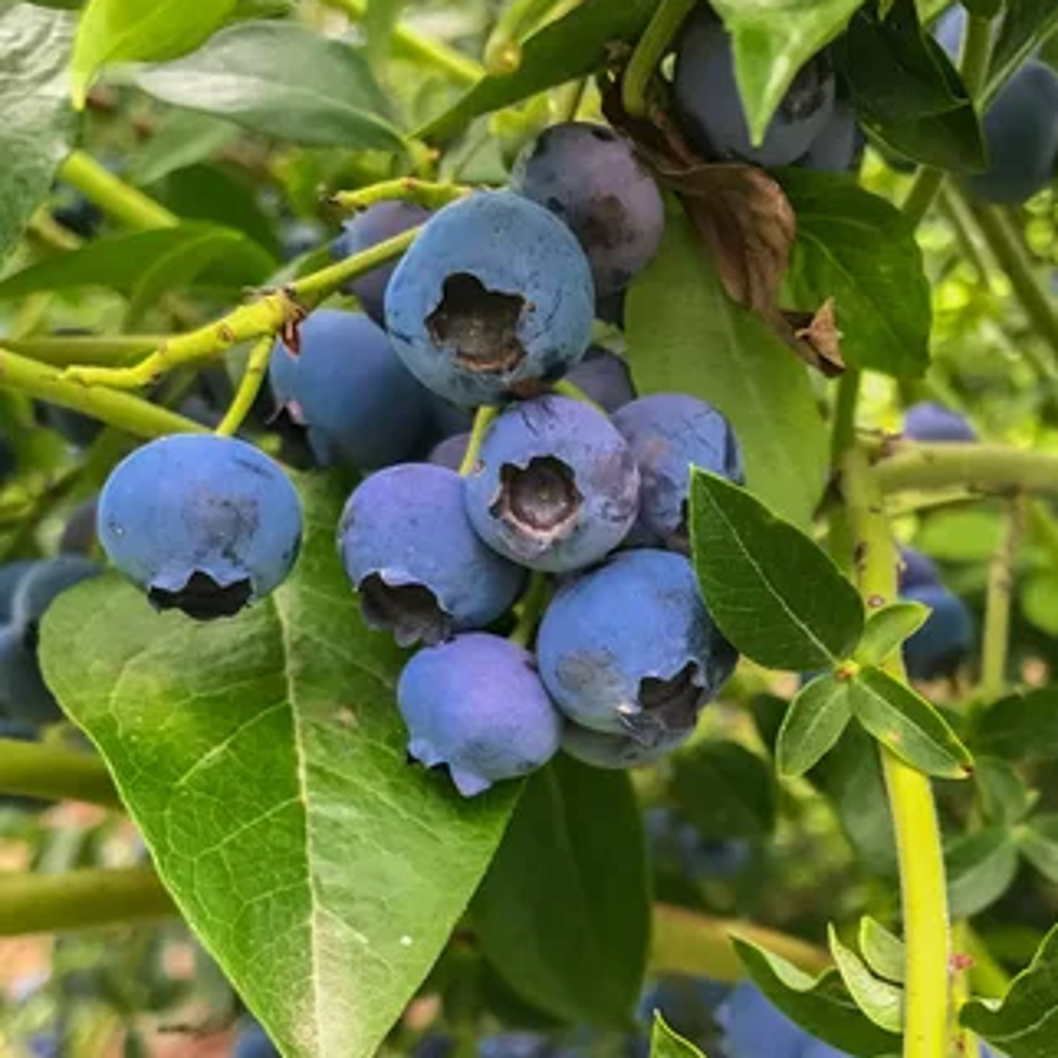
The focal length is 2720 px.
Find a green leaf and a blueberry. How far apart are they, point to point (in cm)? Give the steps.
Green leaf: at (280, 796), depth ≈ 23.6 cm
Blueberry: at (491, 300), depth ≈ 22.5 cm
Difference across the image ≈ 4.5 cm
Depth difference = 23.6 − 22.5 = 1.1 cm
Distance = √(difference across the image² + depth difference²) = √(4.5² + 1.1²) = 4.6 cm
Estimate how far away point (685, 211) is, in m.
0.26
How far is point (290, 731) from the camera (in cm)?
24.2
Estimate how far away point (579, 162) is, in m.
0.24
